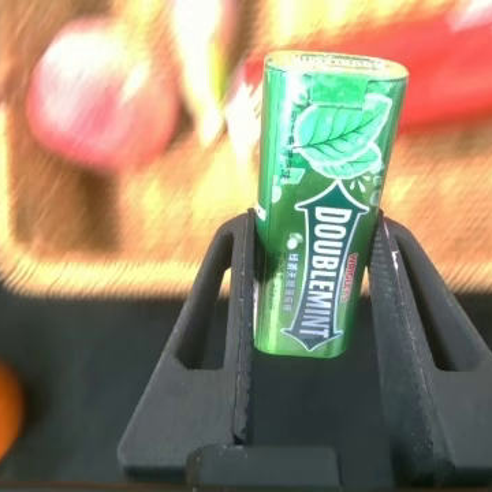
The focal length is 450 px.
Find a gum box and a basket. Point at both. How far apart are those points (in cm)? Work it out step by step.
Gum box: pixel (321, 204), depth: about 10.6 cm
Basket: pixel (458, 204), depth: about 24.7 cm
Gap across the image: about 9.2 cm
Depth gap = 24.7 - 10.6 = 14.1 cm
Total distance = sqrt(gap across the image^2 + depth gap^2) = sqrt(9.2^2 + 14.1^2) = 16.8 cm
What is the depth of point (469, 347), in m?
0.08
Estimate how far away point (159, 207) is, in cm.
27.2
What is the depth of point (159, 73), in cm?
23.6
